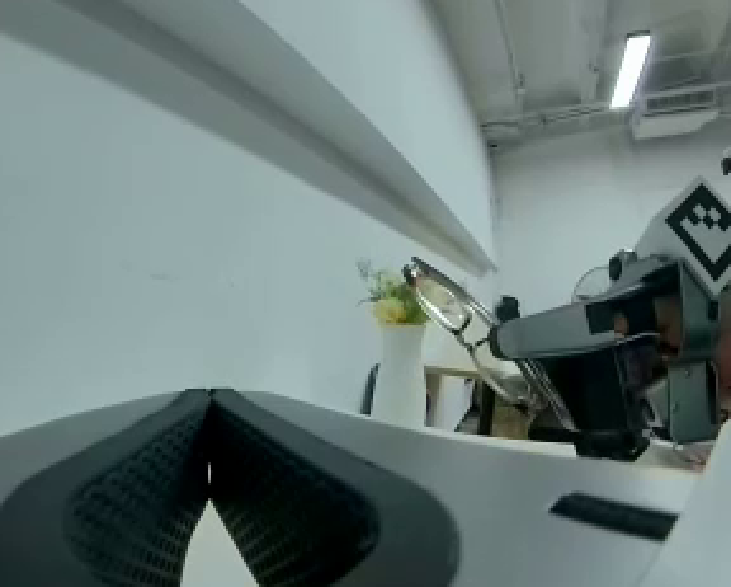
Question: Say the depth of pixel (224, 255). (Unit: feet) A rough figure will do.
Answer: 2ft.

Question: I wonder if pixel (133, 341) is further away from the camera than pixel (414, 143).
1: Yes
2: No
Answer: 2: No

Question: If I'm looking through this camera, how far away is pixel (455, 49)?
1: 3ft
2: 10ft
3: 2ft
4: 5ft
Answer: 2: 10ft

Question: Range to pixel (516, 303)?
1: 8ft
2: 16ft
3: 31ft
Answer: 2: 16ft

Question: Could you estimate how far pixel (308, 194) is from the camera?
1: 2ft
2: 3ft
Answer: 2: 3ft

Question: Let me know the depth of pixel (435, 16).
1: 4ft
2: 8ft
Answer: 2: 8ft

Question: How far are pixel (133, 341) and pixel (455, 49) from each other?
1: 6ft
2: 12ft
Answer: 2: 12ft

